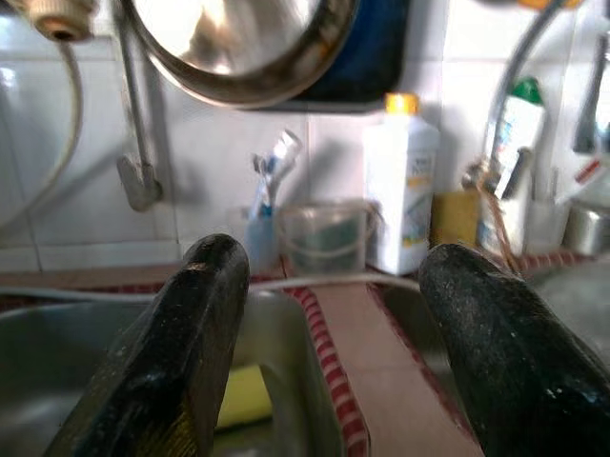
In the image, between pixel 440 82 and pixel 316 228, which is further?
pixel 440 82

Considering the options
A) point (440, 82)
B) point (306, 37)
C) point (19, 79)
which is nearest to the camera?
point (306, 37)

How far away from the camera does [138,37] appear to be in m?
0.446

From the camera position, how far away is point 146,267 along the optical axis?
53.4cm

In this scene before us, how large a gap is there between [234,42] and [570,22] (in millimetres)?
475

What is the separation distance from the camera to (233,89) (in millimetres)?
444

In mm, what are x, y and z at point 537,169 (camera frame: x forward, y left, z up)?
(520, -314, 77)

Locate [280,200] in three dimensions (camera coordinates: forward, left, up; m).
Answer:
(0.546, 0.038, 0.037)

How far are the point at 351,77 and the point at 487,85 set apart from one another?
0.711ft

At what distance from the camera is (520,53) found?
0.476 metres

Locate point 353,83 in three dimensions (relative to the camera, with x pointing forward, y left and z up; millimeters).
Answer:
(473, -57, 178)

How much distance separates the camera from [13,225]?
498 millimetres

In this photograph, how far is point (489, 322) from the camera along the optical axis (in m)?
0.072

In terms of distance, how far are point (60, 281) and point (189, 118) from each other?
0.270m

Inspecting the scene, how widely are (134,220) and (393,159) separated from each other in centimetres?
35.2

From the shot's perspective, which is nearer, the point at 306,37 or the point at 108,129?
the point at 306,37

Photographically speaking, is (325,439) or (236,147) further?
(236,147)

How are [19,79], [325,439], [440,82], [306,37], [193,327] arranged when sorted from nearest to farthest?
[193,327]
[325,439]
[306,37]
[19,79]
[440,82]

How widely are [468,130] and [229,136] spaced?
0.343 meters

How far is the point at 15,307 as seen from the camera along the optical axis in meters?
0.448

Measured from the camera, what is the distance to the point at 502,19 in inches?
20.46

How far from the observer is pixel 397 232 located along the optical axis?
480 mm

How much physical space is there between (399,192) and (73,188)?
419mm
